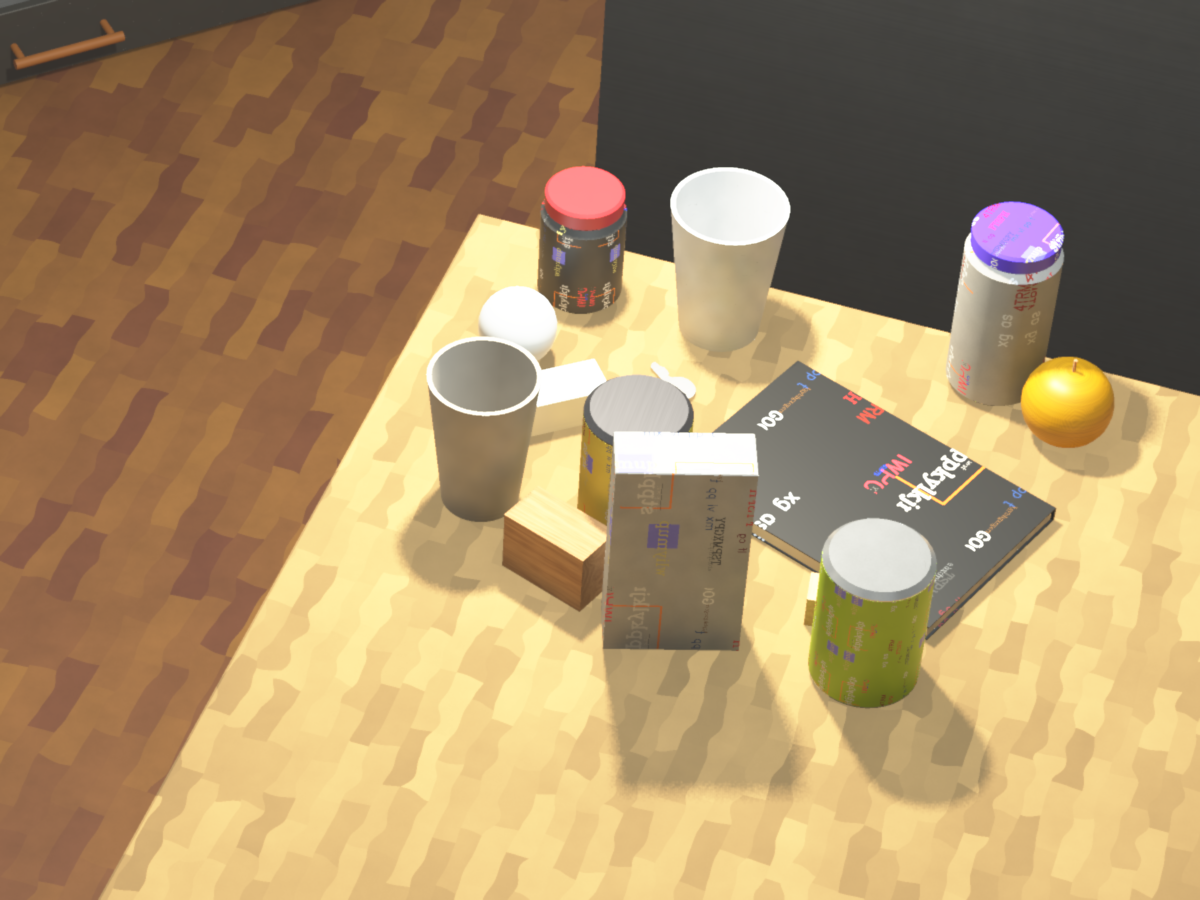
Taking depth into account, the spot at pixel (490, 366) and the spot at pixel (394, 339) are one hundred fifteen centimetres apart.
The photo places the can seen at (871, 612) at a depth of two hundred thirty centimetres.
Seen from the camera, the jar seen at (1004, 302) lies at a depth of two hundred fifty-one centimetres.
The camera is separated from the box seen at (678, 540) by two hundred thirty-two centimetres.
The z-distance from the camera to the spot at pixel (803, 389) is two hundred fifty-seven centimetres.
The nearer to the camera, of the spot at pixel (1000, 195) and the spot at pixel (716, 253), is the spot at pixel (716, 253).
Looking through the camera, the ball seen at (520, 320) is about two hundred fifty-five centimetres away.
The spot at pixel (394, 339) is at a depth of three hundred fifty-nine centimetres.
